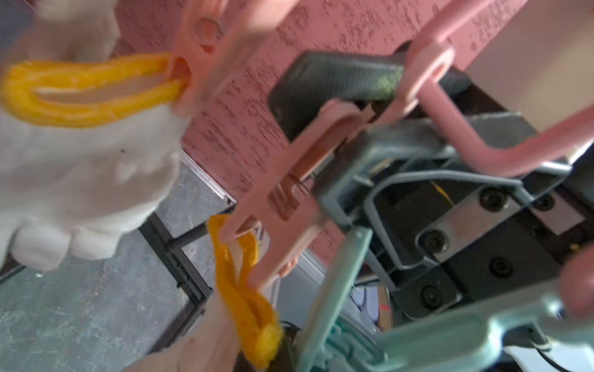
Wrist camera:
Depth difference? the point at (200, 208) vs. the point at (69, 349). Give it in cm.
22.4

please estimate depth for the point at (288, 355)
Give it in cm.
8.3

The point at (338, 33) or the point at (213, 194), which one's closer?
point at (338, 33)

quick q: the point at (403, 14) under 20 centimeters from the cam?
Nope.

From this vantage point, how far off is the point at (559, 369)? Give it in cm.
25.7

